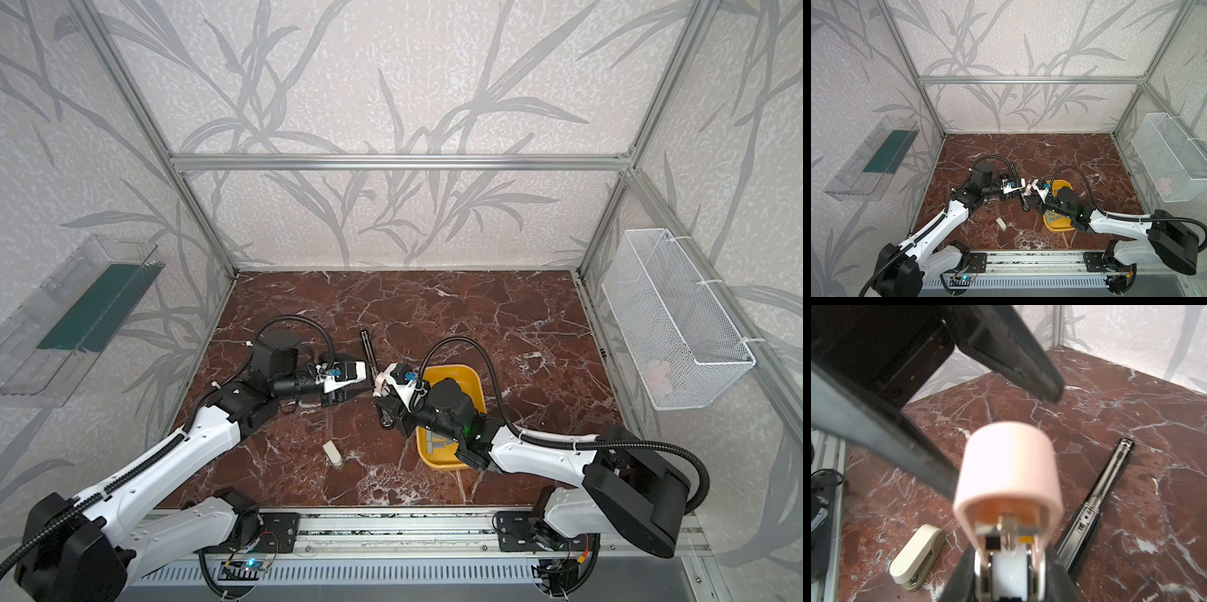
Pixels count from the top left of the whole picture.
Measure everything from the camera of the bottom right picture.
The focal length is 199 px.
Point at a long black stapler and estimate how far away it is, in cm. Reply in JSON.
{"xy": [1099, 501], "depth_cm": 25.4}
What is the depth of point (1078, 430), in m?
0.390
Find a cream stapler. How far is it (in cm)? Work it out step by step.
Pixel: (917, 555)
Edges: (903, 547), (933, 565)
Size in the image = sqrt((933 - 903)^2 + (565 - 547)^2) = 35 px
Physical size: about 4.1 cm
Depth = focal length * physical size / size in the image = 199 * 4.1 / 35 = 23.3 cm
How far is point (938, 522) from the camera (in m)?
0.286
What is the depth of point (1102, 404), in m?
0.441
